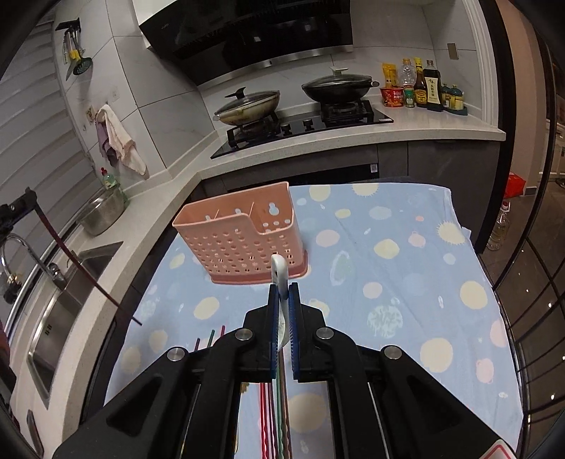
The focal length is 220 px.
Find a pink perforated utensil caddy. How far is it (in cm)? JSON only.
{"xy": [234, 233], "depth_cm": 30.3}
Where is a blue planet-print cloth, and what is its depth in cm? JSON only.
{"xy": [395, 273], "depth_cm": 31.0}
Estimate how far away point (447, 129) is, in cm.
55.0
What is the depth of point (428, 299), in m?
0.26
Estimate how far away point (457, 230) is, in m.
0.33
